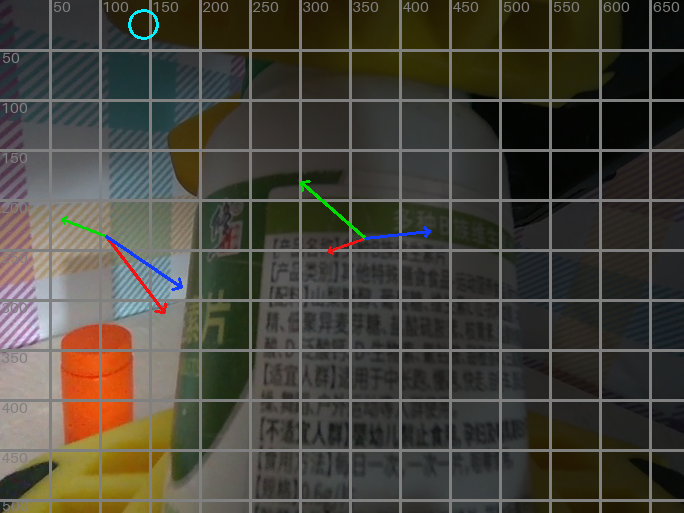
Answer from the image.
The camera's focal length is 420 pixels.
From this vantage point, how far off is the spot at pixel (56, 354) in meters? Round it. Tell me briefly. 0.48 meters or so.
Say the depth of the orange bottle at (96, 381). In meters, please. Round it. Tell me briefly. About 0.32 meters.
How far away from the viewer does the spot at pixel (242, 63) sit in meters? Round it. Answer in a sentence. It's about 0.62 meters away.
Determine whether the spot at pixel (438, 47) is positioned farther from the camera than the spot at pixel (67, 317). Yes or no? no
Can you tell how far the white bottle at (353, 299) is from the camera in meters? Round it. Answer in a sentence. The depth is 0.05 meters.
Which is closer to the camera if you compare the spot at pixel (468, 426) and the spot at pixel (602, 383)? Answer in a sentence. The spot at pixel (468, 426) is closest.
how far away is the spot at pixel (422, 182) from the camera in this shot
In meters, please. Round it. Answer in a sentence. That's 0.05 meters.
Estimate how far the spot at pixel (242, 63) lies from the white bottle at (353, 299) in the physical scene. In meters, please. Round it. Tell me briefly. Roughly 0.66 meters in a straight line.
